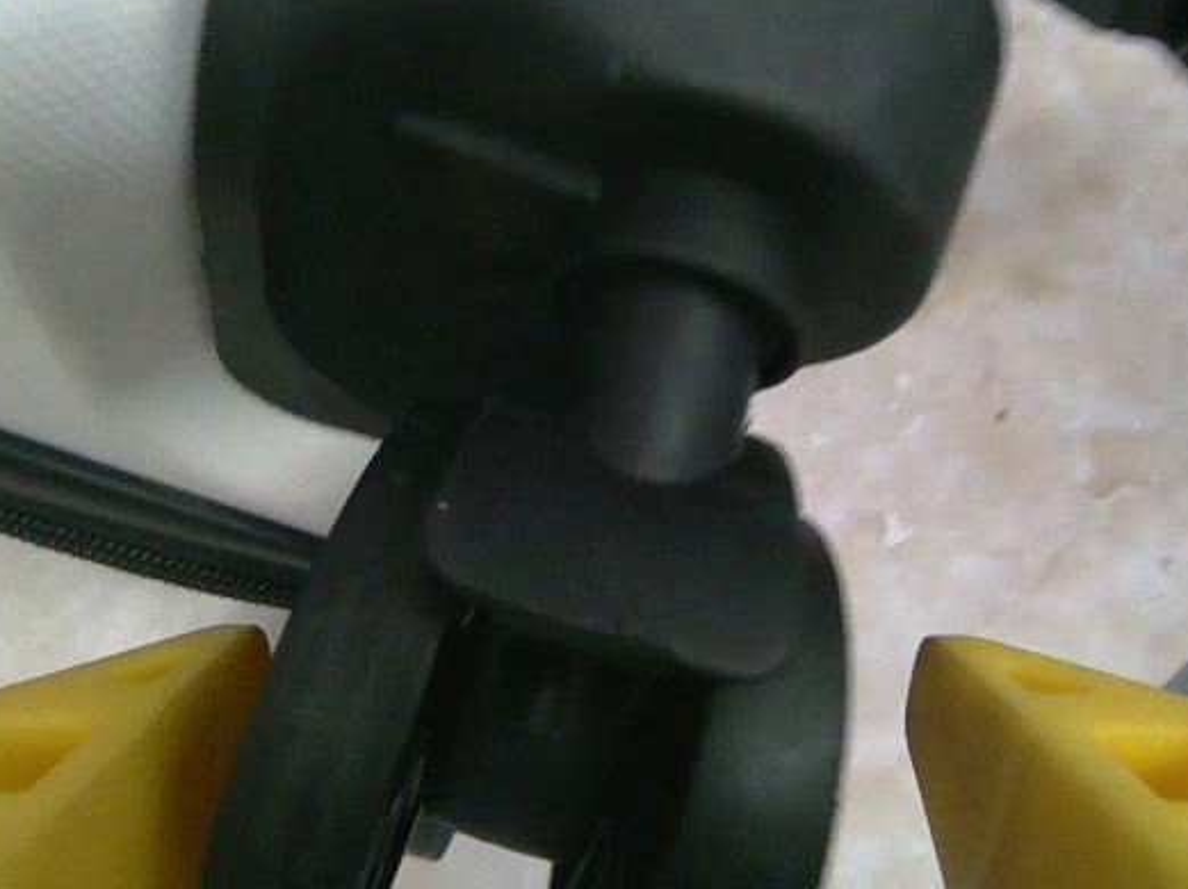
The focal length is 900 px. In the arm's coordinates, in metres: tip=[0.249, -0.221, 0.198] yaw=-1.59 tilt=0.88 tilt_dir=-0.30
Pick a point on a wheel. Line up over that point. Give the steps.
Wheel: pixel (320, 808)
Spot straight below the gripper: (594, 676)
Offset right in the image: about -0.028 m
Offset up in the image: about -0.010 m
Image right, in the arm's axes = (cos(yaw), sin(yaw)) = (cos(-1.59), sin(-1.59)) = (-0.019, -1.000)
Image up, in the arm's axes = (-sin(yaw), cos(yaw)) = (1.000, -0.019)
Move = offset right * image right + offset up * image up = -0.028 * (-0.019, -1.000) + (-0.010) * (1.000, -0.019) = (-0.009, 0.028) m
Goal = tip + move = (0.249, -0.221) + (-0.009, 0.028) = (0.240, -0.193) m
Length of the move = sqrt((-0.009)^2 + 0.028^2) = 0.029 m
Lined up already (within 0.02 m)? 0.029 >= 0.02, so no
